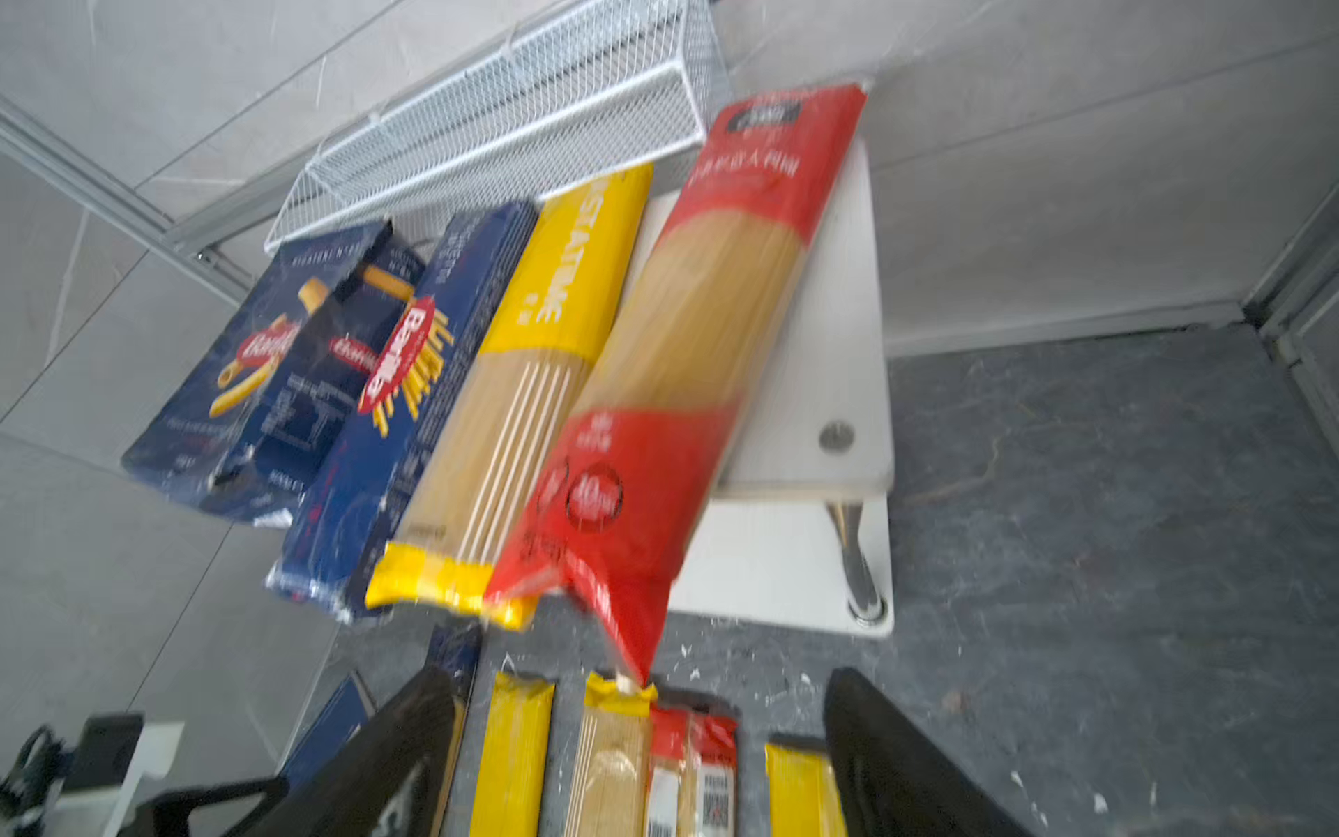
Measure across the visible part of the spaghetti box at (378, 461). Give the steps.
Physical size ≈ 25.3 cm
Edge pixels: (316, 603), (490, 210)
Size in the image = √((490 - 316)² + (603 - 210)²) = 430 px
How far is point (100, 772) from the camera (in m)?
0.274
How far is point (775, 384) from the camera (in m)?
0.208
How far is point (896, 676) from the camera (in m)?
0.423
